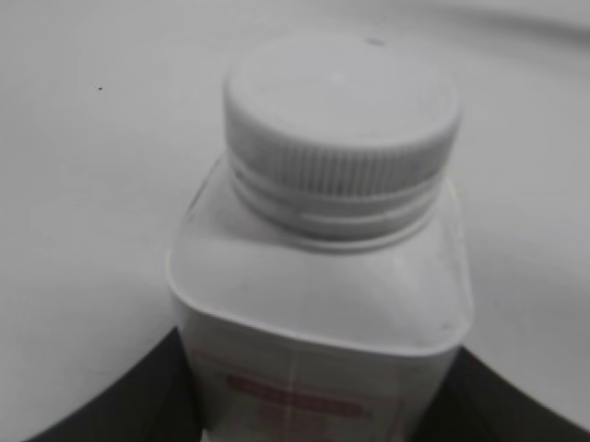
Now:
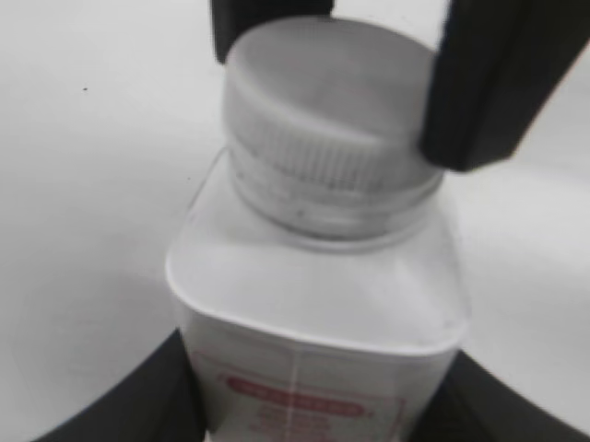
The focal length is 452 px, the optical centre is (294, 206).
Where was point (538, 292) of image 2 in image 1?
[543, 299]
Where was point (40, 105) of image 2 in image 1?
[50, 103]
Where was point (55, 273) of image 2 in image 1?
[62, 269]
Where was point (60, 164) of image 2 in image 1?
[69, 162]
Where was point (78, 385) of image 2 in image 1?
[82, 380]
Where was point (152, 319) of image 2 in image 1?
[156, 317]
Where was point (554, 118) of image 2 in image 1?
[563, 124]
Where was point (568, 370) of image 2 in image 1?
[571, 378]
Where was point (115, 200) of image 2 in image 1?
[122, 198]
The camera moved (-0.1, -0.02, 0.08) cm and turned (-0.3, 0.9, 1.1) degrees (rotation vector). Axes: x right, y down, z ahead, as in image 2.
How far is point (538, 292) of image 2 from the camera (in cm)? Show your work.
Match in image 1: (543, 299)
Lens distortion: small
Without the rotation = (543, 299) rotated by (0.3, -0.9, -1.1) degrees = (535, 291)
Disparity in x = 535 - 538 = -3 px, too small to triangulate
Depth by eye ≈ 19.3 cm
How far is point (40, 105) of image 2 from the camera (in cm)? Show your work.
Match in image 1: (50, 103)
Lens distortion: small
Without the rotation = (50, 103) rotated by (0.3, -0.9, -1.1) degrees = (38, 104)
Disparity in x = 38 - 40 = -2 px, too small to triangulate
Depth by eye ≈ 24.6 cm
